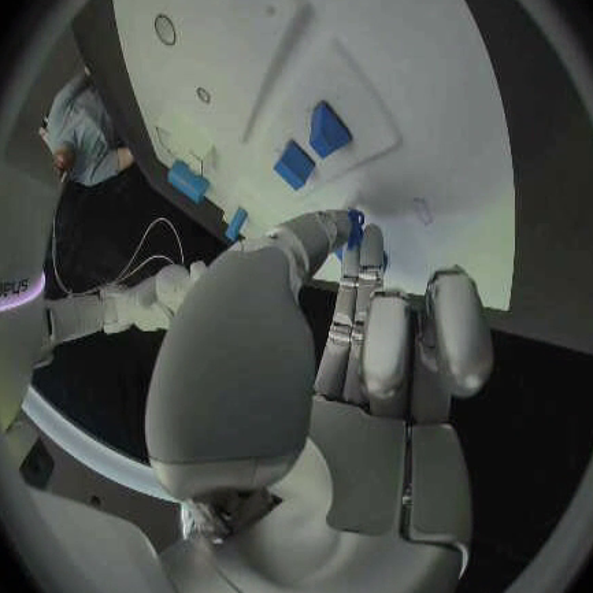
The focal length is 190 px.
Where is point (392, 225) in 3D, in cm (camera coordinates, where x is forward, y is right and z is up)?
(13.6, 7.8, 4.7)

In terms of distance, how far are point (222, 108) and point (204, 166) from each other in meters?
0.085

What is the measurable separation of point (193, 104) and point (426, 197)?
0.183 metres

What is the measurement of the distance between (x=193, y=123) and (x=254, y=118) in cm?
7.4

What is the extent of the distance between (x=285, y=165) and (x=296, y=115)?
0.026m

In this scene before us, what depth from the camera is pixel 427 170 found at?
0.079 metres

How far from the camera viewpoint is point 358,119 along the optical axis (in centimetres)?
7.3

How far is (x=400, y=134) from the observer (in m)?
0.073

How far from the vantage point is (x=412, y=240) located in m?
0.134

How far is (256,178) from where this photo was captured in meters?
0.180

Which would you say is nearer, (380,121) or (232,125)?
(380,121)

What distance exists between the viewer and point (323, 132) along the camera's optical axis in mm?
76

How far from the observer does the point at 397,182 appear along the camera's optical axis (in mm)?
100

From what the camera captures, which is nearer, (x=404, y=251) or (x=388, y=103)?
(x=388, y=103)

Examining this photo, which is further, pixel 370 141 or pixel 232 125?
pixel 232 125

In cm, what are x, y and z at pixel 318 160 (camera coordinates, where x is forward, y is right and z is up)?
(11.1, 1.4, 7.2)

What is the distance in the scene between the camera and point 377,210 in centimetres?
13.2

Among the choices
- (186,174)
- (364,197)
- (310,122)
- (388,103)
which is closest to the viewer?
(388,103)

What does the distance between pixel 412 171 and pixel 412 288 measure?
5.36 inches

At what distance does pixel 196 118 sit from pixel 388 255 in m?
0.210

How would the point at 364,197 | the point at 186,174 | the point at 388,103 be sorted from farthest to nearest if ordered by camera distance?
the point at 186,174 > the point at 364,197 > the point at 388,103

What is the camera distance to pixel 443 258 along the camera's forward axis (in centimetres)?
12.6

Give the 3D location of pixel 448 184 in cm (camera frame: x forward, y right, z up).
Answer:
(7.7, 8.6, 5.1)
